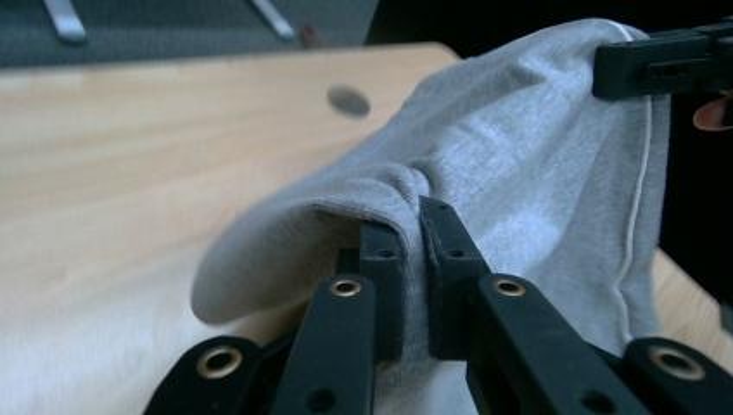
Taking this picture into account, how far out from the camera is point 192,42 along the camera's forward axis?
4.419 feet

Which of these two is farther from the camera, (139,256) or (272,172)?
(272,172)

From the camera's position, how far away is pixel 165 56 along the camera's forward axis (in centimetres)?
125.5

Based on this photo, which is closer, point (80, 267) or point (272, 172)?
point (80, 267)

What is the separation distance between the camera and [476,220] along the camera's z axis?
5.13 inches

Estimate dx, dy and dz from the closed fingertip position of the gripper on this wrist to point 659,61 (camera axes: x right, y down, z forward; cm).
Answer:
(12.4, -7.4, 5.6)

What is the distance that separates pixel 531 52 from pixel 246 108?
0.255 metres

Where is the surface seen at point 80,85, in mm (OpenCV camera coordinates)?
(-224, -96, 291)

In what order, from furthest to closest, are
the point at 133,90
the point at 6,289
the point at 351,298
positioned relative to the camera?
the point at 133,90
the point at 6,289
the point at 351,298

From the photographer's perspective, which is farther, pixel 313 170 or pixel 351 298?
pixel 313 170

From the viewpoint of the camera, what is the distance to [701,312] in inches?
15.80

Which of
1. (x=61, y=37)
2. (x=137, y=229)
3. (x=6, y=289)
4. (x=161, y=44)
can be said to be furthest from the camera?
(x=161, y=44)

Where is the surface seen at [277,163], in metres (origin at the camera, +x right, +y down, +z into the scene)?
(-0.075, -0.037, 0.316)

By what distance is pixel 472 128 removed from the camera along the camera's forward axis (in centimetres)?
13.9

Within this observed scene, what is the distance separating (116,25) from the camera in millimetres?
1260

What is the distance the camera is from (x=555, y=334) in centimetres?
5.8

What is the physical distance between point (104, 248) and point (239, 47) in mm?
1400

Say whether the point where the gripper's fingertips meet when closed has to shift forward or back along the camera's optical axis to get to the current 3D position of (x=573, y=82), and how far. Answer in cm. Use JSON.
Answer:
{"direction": "forward", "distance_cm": 5.4}

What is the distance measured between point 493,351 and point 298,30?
5.957 feet

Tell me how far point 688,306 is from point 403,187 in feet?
1.515

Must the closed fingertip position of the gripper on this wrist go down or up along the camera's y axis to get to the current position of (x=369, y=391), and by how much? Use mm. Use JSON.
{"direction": "down", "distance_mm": 17}

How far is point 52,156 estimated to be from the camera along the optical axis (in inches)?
9.81

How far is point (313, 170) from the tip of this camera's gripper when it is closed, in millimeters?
223

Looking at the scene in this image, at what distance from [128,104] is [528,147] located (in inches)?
11.83

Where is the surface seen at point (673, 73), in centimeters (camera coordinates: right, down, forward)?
(14.0, -6.1, 17.0)

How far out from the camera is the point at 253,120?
0.336 m
